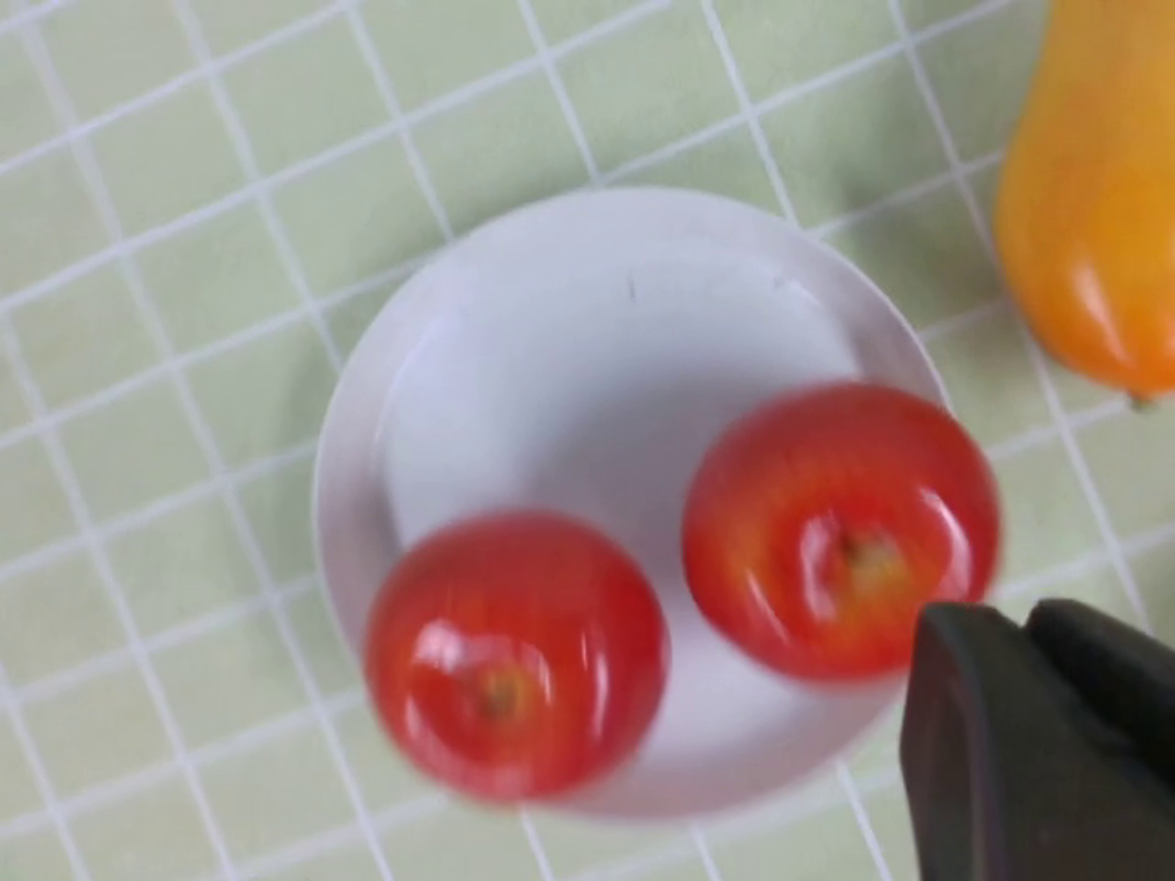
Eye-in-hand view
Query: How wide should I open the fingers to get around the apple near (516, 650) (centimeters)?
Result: 7.6 cm
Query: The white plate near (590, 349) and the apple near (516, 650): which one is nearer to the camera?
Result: the apple
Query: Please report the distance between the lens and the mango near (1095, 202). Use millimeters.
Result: 267 mm
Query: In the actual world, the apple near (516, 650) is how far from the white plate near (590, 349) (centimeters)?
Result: 10.7 cm
